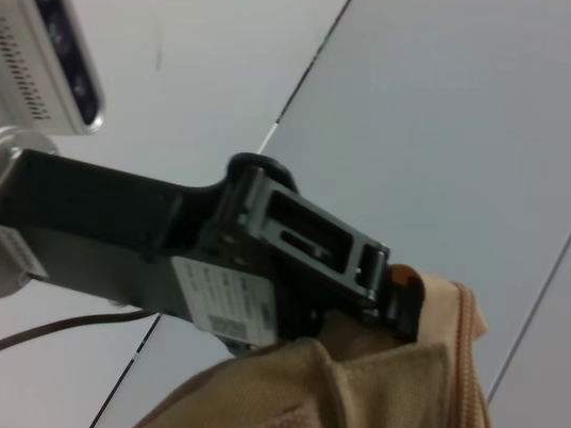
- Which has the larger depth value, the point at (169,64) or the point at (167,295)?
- the point at (169,64)
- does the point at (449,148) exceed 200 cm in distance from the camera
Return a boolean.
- false
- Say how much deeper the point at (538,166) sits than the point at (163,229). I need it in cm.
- around 36.2 cm
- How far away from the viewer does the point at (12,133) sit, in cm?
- around 21.8 cm
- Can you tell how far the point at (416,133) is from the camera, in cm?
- around 65.3 cm
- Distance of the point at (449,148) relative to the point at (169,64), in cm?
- around 30.6 cm
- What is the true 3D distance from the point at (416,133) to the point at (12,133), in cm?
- around 49.2 cm
